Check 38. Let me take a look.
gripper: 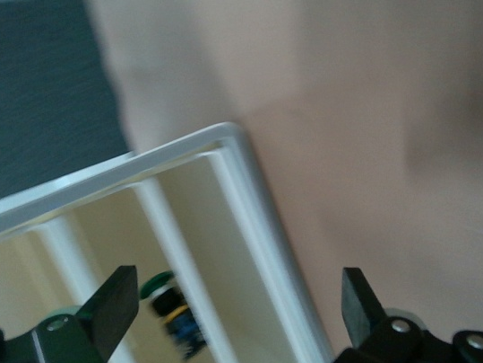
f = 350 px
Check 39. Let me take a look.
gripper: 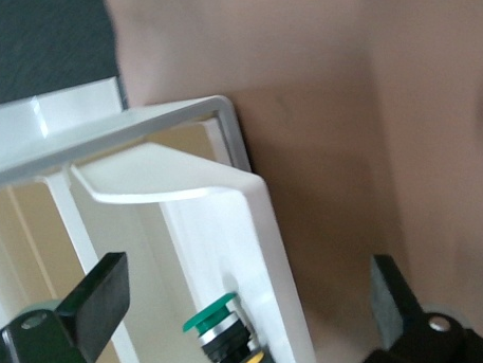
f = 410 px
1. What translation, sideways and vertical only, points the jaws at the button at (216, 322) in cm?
3.5 left, 10.4 down
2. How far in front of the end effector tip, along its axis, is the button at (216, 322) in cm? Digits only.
14.1
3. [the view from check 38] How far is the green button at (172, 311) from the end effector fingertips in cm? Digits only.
15.3
